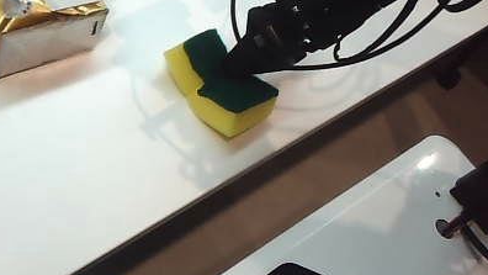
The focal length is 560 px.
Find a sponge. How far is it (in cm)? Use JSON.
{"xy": [232, 105], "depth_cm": 48.7}
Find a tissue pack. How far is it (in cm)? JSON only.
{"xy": [15, 33], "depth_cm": 42.1}
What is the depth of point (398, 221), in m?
0.53
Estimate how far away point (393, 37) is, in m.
0.68
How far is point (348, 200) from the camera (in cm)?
52.7
